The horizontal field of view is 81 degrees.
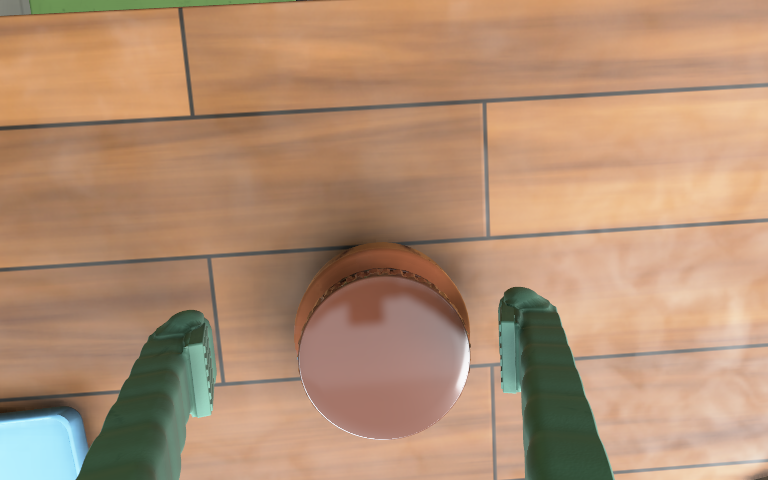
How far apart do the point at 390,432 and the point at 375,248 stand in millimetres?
91

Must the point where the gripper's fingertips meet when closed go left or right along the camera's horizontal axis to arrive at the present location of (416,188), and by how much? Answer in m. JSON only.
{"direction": "right", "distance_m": 0.032}

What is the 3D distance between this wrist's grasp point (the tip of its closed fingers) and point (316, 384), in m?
0.032

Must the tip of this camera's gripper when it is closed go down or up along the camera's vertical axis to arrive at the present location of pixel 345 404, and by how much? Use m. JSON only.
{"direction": "down", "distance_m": 0.029}

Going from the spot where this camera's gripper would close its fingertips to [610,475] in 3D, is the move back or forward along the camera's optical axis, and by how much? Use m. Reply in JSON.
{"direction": "back", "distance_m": 0.135}

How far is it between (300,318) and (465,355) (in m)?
0.087

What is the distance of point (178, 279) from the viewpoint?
0.265 metres

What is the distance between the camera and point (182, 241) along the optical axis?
0.860ft

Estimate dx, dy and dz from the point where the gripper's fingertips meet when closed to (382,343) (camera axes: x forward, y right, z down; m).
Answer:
(-0.020, 0.013, -0.001)

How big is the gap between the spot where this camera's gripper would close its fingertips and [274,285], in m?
0.069

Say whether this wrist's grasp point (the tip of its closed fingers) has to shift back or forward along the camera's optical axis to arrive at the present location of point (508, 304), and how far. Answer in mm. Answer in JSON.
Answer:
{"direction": "back", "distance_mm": 20}

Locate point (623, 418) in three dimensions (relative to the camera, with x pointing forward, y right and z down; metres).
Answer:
(0.287, 0.154, 0.115)

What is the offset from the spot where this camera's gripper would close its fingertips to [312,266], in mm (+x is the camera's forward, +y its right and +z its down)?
(39, -29, -33)

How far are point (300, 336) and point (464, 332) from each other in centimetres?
7.8

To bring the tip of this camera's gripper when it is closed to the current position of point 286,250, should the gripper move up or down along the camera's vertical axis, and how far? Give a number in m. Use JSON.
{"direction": "up", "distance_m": 0.043}

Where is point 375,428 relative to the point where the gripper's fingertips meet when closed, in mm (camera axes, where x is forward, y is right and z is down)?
(-15, 9, 41)

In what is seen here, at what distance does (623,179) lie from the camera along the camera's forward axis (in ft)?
0.874

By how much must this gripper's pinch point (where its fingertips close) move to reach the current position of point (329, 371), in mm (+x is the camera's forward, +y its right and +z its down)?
(-19, -12, 12)

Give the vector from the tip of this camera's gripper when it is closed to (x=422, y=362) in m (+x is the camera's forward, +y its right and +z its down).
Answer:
(-0.018, 0.031, 0.009)

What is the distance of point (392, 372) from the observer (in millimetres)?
210
